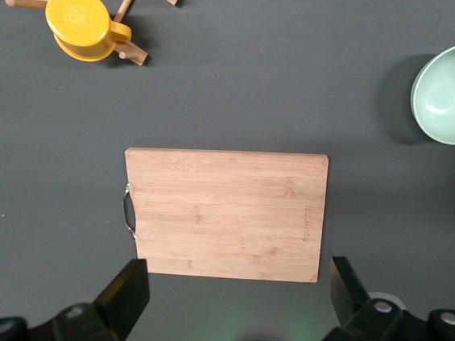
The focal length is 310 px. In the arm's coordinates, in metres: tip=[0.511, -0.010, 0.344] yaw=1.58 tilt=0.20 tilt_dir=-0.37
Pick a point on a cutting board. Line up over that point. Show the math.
Cutting board: at (237, 214)
Spot straight below the gripper: (269, 138)
Error right in the picture ~ -0.057 m
Error up in the picture ~ -0.129 m
Picture right, in the arm's axes = (cos(yaw), sin(yaw)) = (cos(1.58), sin(1.58)) = (-0.009, 1.000)
Picture up, in the arm's axes = (-sin(yaw), cos(yaw)) = (-1.000, -0.009)
Move = error right * picture right + error up * picture up = -0.057 * (-0.009, 1.000) + (-0.129) * (-1.000, -0.009) = (0.130, -0.056) m
New position = tip + move = (0.511, -0.010) + (0.130, -0.056) = (0.641, -0.066) m
Distance to move = sqrt(0.130**2 + (-0.056)**2) = 0.142 m
Lined up before moving (within 0.02 m)? 0.142 >= 0.02, so no
